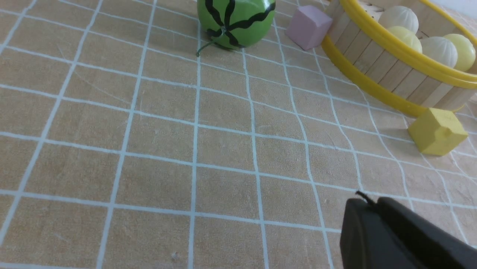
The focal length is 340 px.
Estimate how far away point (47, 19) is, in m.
0.277
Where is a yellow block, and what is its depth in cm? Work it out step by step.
Location: (436, 131)
Opposite edges: (417, 147), (455, 116)
Apparent span = sqrt((455 - 417)^2 + (147 - 116)^2) = 49 px
Physical span ≈ 5.2 cm
Depth = focal length * physical span / apparent span = 340 * 5.2 / 49 = 36.1 cm
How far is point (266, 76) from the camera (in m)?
0.337
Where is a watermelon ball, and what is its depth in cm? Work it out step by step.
Location: (236, 21)
Opposite edges: (202, 28), (269, 28)
Apparent span = 269 - 202 = 67 px
Physical span ≈ 6.4 cm
Depth = focal length * physical span / apparent span = 340 * 6.4 / 67 = 32.5 cm
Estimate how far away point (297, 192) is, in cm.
25.2
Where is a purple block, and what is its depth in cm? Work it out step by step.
Location: (310, 23)
Opposite edges: (291, 18), (324, 36)
Apparent span = sqrt((324 - 291)^2 + (36 - 18)^2) = 38 px
Physical span ≈ 4.6 cm
Depth = focal length * physical span / apparent span = 340 * 4.6 / 38 = 41.2 cm
